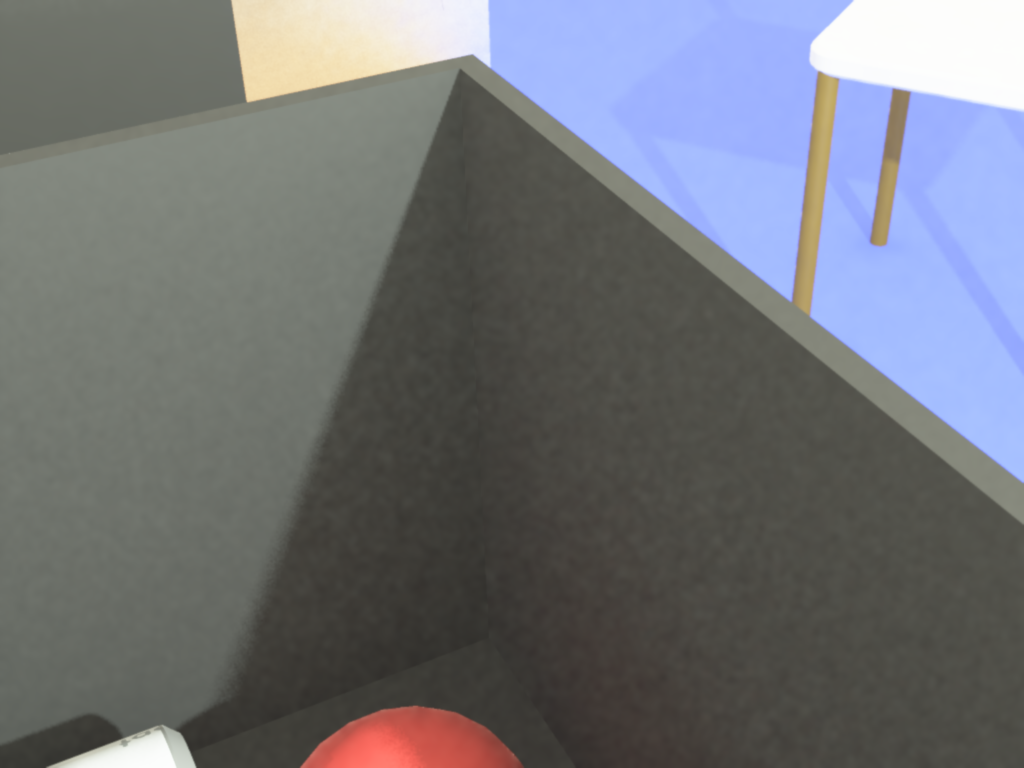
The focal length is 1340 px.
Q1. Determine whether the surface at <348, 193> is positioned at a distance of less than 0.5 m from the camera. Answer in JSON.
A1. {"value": true}

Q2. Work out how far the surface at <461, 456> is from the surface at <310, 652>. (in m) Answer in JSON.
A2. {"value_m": 0.085}

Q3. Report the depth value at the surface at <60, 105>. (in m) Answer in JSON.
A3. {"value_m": 0.425}

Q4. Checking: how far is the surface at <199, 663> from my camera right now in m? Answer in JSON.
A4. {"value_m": 0.428}

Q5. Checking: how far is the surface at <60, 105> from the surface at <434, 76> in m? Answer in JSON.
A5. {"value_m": 0.141}

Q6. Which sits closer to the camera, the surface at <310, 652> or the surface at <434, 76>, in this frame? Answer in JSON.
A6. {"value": "surface at <434, 76>"}

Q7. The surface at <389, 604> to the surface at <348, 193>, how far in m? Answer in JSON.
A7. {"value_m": 0.155}

